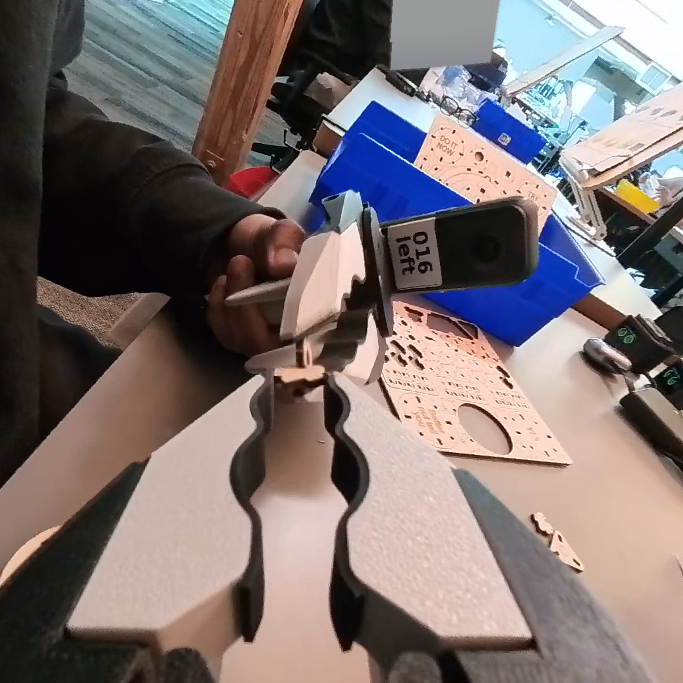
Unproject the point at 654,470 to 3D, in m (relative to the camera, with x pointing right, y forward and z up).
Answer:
(0.320, 0.485, -0.140)

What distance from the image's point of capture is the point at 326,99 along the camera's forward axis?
2.058 m

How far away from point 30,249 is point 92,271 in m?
0.084

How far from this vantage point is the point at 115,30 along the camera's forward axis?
3.240 m

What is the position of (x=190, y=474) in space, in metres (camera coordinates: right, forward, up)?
(-0.030, 0.085, -0.027)

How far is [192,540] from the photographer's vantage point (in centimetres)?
7.1

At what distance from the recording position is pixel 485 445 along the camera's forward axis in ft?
1.177

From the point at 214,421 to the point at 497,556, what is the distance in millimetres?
65

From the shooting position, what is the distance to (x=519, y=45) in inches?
220.46

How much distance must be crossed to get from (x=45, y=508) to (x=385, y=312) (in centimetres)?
19.0

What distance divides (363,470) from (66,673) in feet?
0.198

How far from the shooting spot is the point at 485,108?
6.392 ft

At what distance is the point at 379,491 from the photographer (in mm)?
85

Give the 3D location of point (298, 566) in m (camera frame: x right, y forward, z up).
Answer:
(-0.021, 0.200, -0.108)

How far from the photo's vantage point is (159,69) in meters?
3.100

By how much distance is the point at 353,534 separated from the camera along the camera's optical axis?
0.243 feet
